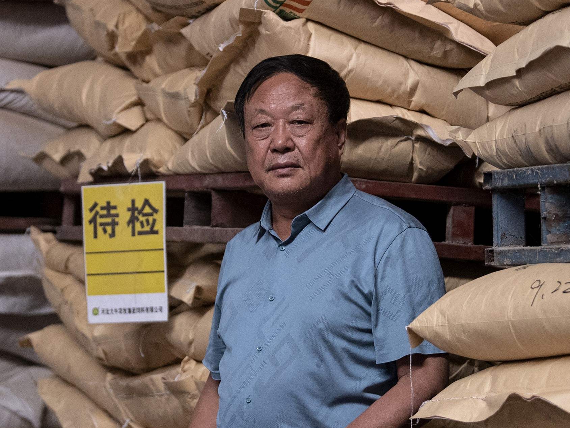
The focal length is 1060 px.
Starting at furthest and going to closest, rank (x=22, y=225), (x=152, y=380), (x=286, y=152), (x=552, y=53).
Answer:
(x=22, y=225) → (x=152, y=380) → (x=286, y=152) → (x=552, y=53)

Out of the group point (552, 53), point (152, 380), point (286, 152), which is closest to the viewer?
point (552, 53)

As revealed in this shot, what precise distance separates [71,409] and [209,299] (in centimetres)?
100

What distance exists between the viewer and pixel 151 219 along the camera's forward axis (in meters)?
3.27

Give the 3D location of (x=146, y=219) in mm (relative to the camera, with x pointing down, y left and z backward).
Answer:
(17, 427, -3273)

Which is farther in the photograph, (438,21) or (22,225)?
(22,225)

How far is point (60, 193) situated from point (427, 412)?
3.26 metres

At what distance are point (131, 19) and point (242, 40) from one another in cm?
104

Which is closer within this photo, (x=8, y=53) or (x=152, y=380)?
(x=152, y=380)

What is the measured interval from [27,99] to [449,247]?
2773 mm

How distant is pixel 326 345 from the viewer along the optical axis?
94.4 inches

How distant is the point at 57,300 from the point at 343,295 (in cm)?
190

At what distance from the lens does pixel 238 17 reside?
2.88 m

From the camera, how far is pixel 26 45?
189 inches

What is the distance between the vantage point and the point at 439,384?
235 centimetres

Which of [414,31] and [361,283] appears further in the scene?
[414,31]

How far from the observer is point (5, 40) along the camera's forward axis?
4763 millimetres

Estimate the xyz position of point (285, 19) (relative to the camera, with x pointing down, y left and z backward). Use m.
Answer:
(-0.52, 0.00, -2.81)

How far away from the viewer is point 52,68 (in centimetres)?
491

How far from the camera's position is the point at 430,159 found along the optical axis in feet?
9.36

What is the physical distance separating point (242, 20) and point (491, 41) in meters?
0.68

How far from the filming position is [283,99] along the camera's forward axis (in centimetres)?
251

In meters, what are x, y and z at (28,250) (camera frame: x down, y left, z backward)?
(0.16, 1.15, -4.77)
